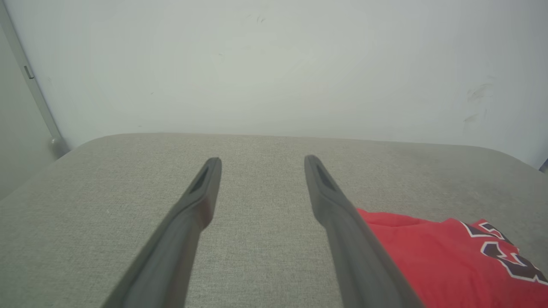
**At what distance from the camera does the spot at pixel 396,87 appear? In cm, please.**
Approximately 64.8cm.

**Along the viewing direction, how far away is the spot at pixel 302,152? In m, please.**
That's 0.436m.

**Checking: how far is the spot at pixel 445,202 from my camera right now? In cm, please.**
I'd estimate 32.3cm.

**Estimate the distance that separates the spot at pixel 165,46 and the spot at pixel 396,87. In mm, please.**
Close to 689mm.

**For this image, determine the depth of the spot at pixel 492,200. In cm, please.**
Roughly 33.4cm from the viewpoint.

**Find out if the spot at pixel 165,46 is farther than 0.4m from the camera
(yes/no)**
yes

